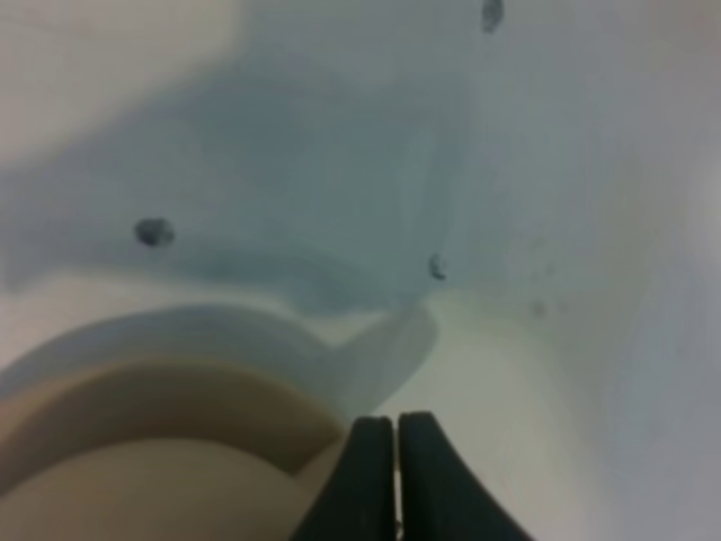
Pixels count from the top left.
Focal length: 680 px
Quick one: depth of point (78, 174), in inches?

5.7 in

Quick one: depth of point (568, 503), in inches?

8.1 in

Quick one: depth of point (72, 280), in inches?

5.9 in

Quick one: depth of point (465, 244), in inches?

6.8 in

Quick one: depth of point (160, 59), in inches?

5.7 in

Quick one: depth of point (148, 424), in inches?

6.1 in

